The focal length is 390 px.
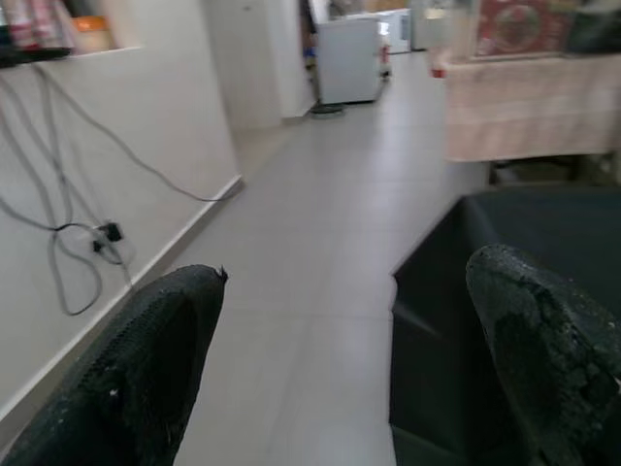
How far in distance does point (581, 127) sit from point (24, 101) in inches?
50.49

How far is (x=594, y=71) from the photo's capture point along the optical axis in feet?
2.65

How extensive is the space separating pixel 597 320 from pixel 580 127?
96.9cm

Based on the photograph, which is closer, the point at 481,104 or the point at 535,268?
the point at 535,268

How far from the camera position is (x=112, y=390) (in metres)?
0.06

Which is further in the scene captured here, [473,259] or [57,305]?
[57,305]

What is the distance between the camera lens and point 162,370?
7.1 cm

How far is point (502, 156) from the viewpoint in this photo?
2.938 ft

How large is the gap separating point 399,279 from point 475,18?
70.7 cm

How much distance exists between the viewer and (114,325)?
0.227ft

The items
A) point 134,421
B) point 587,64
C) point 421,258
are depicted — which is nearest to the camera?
point 134,421

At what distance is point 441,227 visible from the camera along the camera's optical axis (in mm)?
317

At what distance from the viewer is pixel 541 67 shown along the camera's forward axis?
81.4 cm

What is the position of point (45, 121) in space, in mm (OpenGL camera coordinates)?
(-686, 277, -1014)

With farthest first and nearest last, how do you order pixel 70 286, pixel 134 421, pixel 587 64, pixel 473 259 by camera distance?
1. pixel 70 286
2. pixel 587 64
3. pixel 473 259
4. pixel 134 421

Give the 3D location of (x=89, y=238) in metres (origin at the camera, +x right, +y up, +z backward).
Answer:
(-0.656, -0.026, -1.165)

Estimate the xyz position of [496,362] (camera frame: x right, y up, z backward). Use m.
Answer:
(0.041, -0.029, -0.087)

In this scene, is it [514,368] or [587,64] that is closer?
[514,368]

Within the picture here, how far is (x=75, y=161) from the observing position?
1.11 metres

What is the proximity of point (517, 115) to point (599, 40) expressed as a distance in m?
0.19

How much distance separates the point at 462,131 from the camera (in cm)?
88.9

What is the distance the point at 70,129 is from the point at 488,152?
1.09 meters

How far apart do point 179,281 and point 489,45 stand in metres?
0.95
